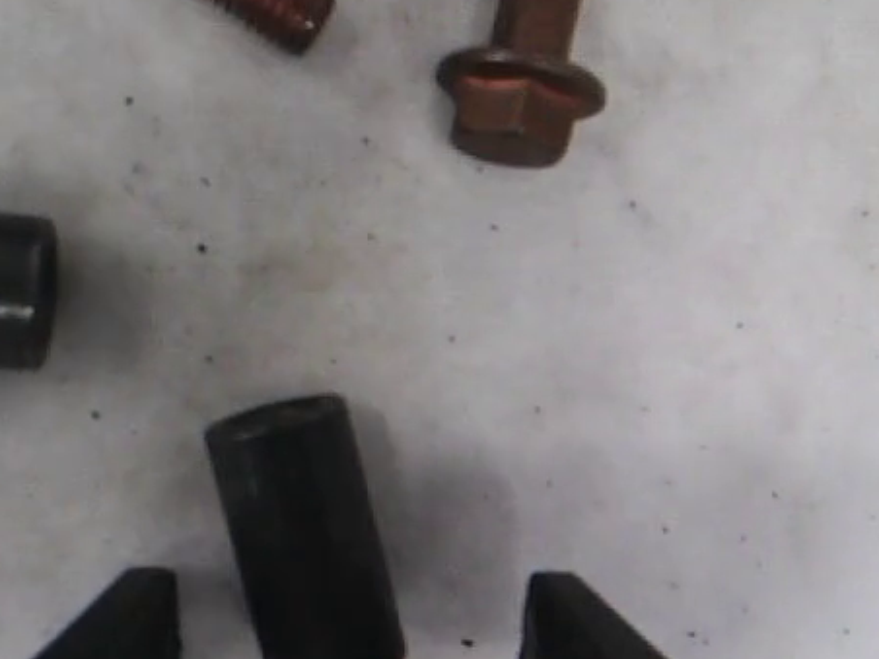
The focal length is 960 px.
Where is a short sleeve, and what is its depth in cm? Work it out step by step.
Position in the image: (304, 547)
Edges: (239, 568), (378, 532)
Size in the image = √((378 - 239)² + (568 - 532)²) = 144 px
Real size ≈ 1.7 cm
Distance from the camera = focal length · real size / size in the image = 960 · 1.7 / 144 = 11.3 cm
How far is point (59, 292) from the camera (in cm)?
11.8
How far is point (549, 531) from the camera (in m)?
0.132
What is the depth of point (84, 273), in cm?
11.8
